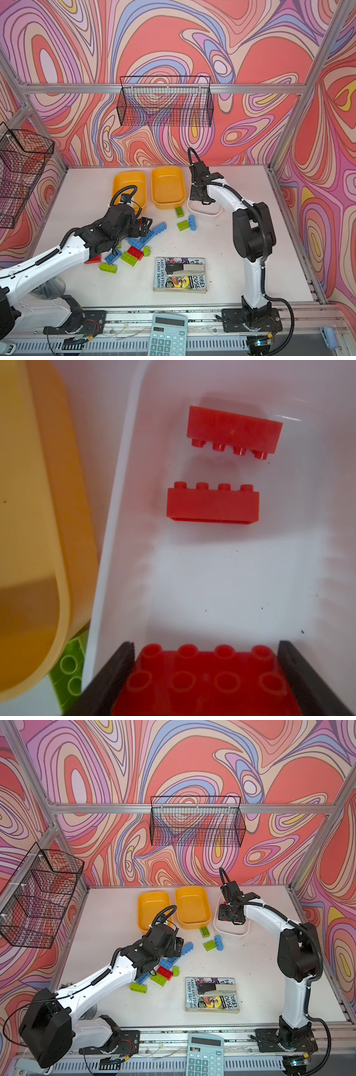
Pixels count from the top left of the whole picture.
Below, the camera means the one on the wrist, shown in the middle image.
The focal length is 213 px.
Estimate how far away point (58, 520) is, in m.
0.120
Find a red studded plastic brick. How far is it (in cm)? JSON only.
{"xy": [205, 689], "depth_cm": 7.5}
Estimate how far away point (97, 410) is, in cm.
18.3
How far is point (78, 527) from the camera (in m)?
0.145
